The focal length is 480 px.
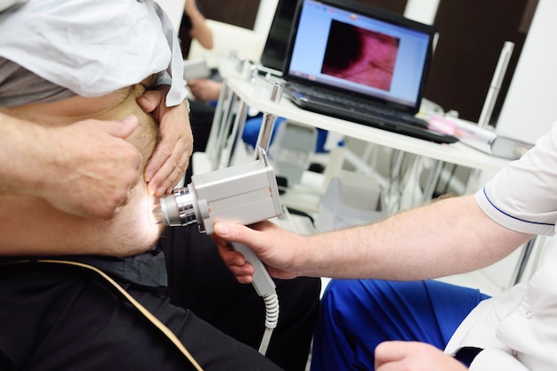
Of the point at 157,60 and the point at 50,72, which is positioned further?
the point at 157,60

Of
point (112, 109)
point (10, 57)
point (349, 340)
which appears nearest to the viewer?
point (10, 57)

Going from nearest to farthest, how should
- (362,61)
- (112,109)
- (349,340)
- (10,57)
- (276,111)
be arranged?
(10,57), (112,109), (349,340), (276,111), (362,61)

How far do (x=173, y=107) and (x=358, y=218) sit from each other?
1.16 meters

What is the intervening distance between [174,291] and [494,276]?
1693mm

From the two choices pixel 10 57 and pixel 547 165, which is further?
pixel 547 165

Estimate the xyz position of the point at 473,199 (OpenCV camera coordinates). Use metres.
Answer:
(0.39, 0.03, 0.96)

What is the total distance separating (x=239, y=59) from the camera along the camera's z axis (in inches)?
93.3

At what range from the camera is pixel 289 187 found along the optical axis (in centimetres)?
257

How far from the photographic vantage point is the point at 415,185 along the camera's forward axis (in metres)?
3.01

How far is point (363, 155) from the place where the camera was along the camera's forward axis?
4117 millimetres

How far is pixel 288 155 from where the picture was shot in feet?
8.02

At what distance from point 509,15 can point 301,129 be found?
1.58m

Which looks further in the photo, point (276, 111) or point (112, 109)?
point (276, 111)

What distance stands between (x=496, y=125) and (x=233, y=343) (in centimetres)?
209

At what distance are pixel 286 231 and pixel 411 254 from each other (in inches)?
9.6

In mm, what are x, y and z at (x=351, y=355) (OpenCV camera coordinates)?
(134, 310, 878)

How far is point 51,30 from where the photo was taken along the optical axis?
2.10 feet

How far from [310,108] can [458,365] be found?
32.4 inches

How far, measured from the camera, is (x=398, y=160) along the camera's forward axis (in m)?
3.04

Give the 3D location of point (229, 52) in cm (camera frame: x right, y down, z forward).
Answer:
(-34, -92, 332)

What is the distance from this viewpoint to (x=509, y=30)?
2.87m

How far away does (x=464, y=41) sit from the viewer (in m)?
3.49
